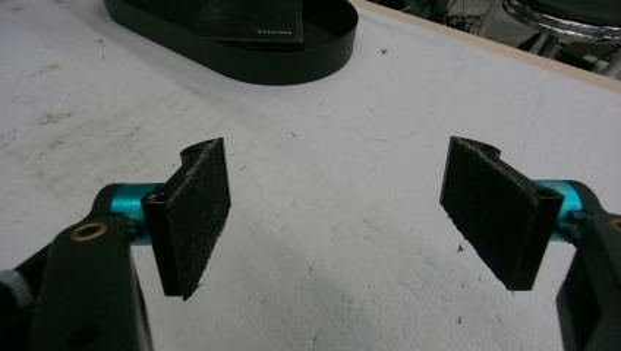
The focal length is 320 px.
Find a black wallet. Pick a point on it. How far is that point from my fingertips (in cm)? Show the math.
Where the fingertips would meet: pixel (335, 193), depth: about 11.2 cm
Black wallet: pixel (259, 24), depth: about 30.7 cm
Forward = object depth - fingertip depth = 30.7 - 11.2 = 19.5 cm
Right of the fingertips: about -5.7 cm
Down from the fingertips: about -15.3 cm
Total distance = sqrt(forward^2 + right^2 + down^2) = sqrt(19.5^2 + (-5.7)^2 + (-15.3)^2) = 25.4 cm
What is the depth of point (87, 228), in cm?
7.0
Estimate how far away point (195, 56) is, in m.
0.279
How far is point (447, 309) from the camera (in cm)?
15.1
